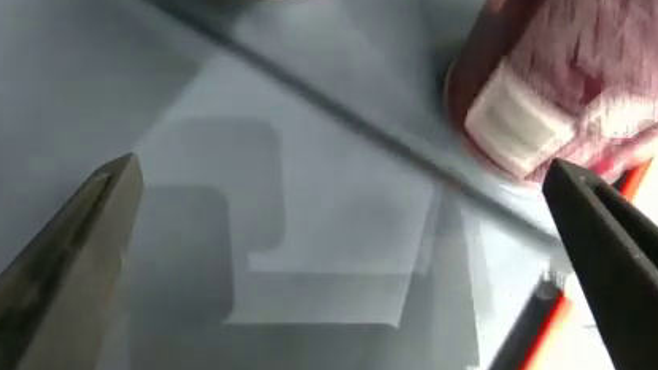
Question: the depth at the point at (x=131, y=146)? No need to be exact. Use a full sentence.
Answer: The point at (x=131, y=146) has a depth from the camera of 7 inches.

Question: Need to know the nearer one: the point at (x=639, y=7) or the point at (x=228, y=159). Use a full sentence.
Answer: Of the point at (x=639, y=7) and the point at (x=228, y=159), nearest the camera position is the point at (x=639, y=7).

Question: Find the depth of the point at (x=328, y=305). No need to be exact. Use a full sentence.
Answer: The camera sees the point at (x=328, y=305) at a depth of 7 inches.

Question: What depth would a depth sensor at the camera report for the point at (x=210, y=137)? No need to be exact. Use a full sentence.
Answer: The camera is separated from the point at (x=210, y=137) by 7 inches.

Question: What is the distance between the camera and the point at (x=593, y=67)? No need to be exact. Use a full sentence.
Answer: The distance between the lens and the point at (x=593, y=67) is 5 inches.

Question: How far is the point at (x=131, y=146) away from the point at (x=593, y=67)? No need to be exact. Use a full sentence.
Answer: From the point at (x=131, y=146) to the point at (x=593, y=67) it is 6 inches.

Question: i need the depth for the point at (x=237, y=119)
No need to be exact. Use a full sentence.
Answer: Measured from the camera, the point at (x=237, y=119) is 7 inches away.

Question: How much distance lies between the point at (x=639, y=7) and the point at (x=210, y=137), point to point? No need to be exact. Use a full sentence.
Answer: The real-world distance between the point at (x=639, y=7) and the point at (x=210, y=137) is approximately 5 inches.

